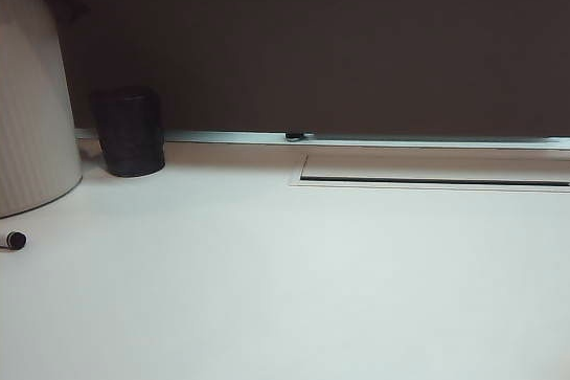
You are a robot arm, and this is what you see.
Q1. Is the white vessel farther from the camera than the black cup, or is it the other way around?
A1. The black cup

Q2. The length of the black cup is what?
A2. 10.9 centimeters

